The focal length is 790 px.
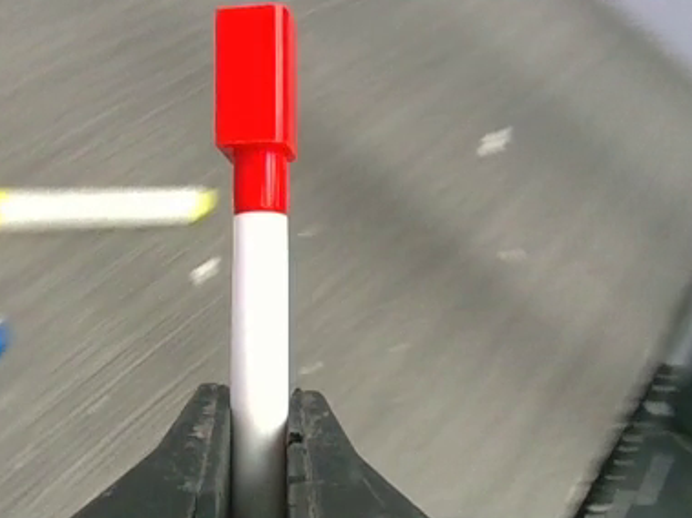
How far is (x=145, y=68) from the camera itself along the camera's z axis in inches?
15.75

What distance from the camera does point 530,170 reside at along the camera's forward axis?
50.3 centimetres

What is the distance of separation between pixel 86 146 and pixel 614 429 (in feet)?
0.953

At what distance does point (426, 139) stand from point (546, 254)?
95 mm

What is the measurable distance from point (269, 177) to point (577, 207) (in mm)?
406

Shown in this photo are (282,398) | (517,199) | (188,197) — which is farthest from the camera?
(517,199)

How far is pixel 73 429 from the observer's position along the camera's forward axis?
27.4 cm

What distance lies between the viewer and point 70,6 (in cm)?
40.1

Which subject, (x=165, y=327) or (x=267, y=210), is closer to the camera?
(x=267, y=210)

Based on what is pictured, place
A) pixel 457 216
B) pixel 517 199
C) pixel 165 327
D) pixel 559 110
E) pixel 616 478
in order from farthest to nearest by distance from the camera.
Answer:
pixel 559 110 > pixel 517 199 > pixel 457 216 > pixel 616 478 > pixel 165 327

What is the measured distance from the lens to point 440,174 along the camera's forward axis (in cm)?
46.0

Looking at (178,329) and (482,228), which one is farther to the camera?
(482,228)

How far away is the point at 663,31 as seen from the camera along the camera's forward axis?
28.24 inches

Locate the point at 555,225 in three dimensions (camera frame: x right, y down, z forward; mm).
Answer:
(122, -19, 481)

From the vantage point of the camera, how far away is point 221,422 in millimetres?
119

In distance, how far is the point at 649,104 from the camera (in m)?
0.626

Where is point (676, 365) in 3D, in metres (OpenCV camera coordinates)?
(0.182, 0.060, 0.452)

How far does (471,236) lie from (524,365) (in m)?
0.079

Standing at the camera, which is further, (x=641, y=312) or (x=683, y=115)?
(x=683, y=115)

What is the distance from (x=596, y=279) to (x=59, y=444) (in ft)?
1.048

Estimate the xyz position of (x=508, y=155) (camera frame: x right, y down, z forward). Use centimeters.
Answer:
(9.8, -6.2, 50.0)

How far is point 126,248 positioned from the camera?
330mm

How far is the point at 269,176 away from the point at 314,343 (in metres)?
0.227
